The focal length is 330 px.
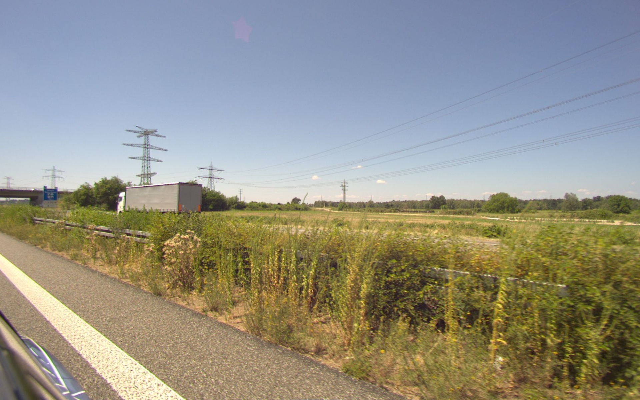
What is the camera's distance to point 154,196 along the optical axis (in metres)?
36.5

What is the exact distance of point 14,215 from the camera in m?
21.7

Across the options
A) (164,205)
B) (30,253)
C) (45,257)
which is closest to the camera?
(45,257)

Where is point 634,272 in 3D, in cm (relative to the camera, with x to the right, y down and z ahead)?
(239, 54, 250)

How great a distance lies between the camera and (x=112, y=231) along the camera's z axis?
33.6 feet

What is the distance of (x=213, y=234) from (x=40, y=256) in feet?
21.3

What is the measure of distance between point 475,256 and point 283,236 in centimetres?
338

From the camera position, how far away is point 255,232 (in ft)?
19.4

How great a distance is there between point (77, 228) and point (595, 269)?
15.0 metres

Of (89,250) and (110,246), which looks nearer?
(110,246)

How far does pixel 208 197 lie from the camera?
108 ft

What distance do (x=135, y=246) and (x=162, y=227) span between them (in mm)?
3145

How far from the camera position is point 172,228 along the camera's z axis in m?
7.73

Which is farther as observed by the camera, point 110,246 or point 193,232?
point 110,246

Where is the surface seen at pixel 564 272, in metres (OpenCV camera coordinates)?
(2.12, 0.60, 2.82)

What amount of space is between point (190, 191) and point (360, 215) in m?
30.4

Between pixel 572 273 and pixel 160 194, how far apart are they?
37.6 meters

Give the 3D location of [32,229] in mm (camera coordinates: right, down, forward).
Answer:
(-13479, 1426, 15892)

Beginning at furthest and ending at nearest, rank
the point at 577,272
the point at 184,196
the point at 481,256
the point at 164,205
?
the point at 164,205 → the point at 184,196 → the point at 481,256 → the point at 577,272

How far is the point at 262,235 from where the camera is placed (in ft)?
20.9

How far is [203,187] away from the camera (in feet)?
107

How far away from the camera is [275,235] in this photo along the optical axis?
6138 mm

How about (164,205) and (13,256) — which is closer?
(13,256)
